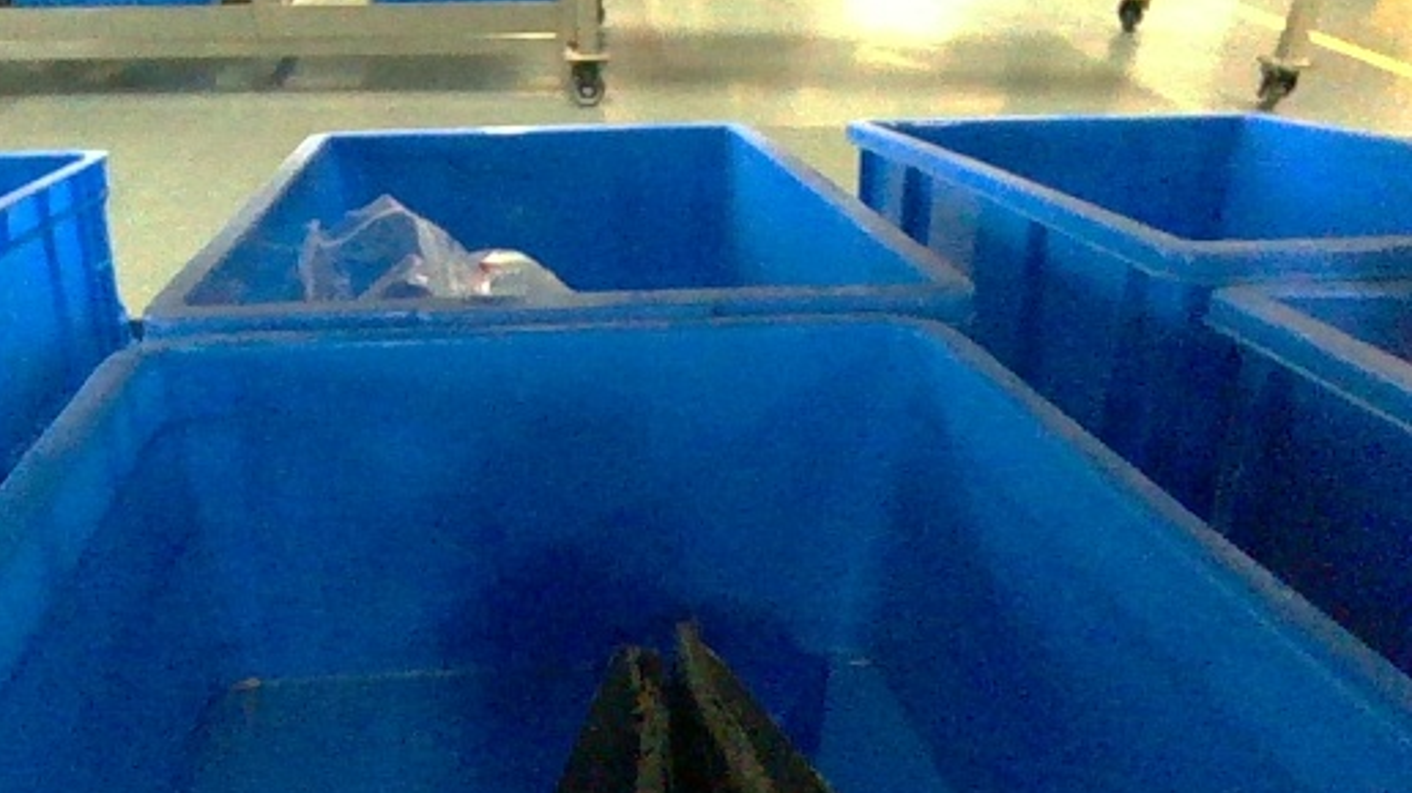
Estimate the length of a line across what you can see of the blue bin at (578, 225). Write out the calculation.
Real span ≈ 34.3 cm
Edges: (221, 232), (877, 221)
Span in pixels = sqrt((877 - 221)^2 + (232 - 221)^2) = 656 px
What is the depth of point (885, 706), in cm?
45.0
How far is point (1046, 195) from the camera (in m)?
0.575
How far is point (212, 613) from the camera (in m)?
0.451
